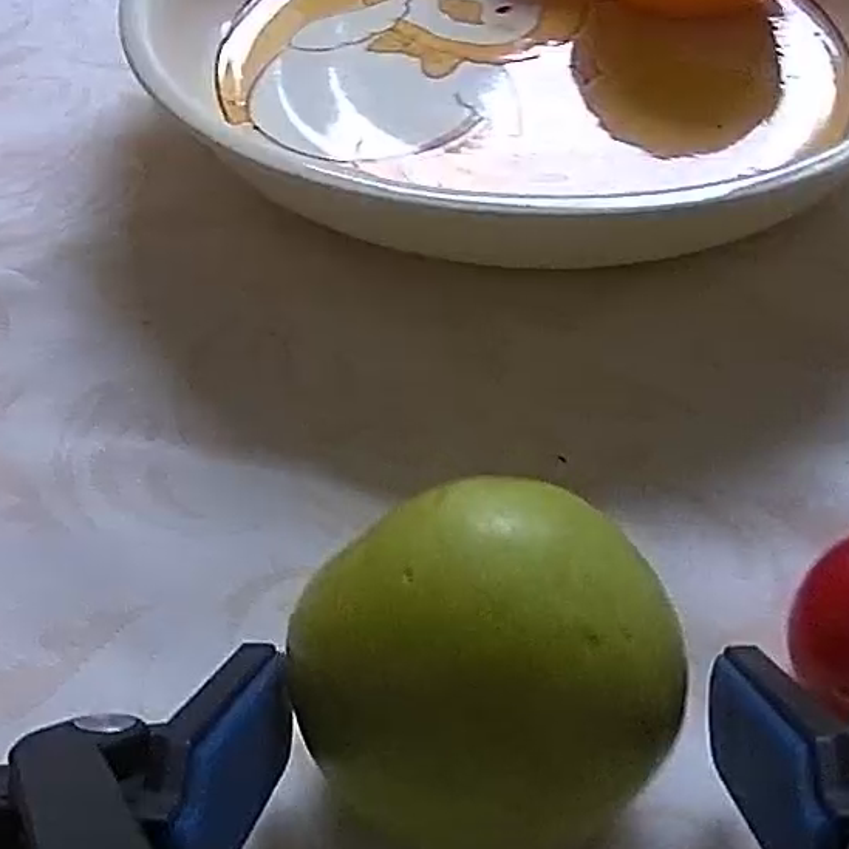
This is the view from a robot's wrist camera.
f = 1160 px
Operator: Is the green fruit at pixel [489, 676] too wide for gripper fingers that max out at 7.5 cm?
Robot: No
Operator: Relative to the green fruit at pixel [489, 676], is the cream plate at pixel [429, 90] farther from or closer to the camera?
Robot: farther
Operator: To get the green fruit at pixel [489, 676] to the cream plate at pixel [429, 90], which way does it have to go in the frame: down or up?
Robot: up
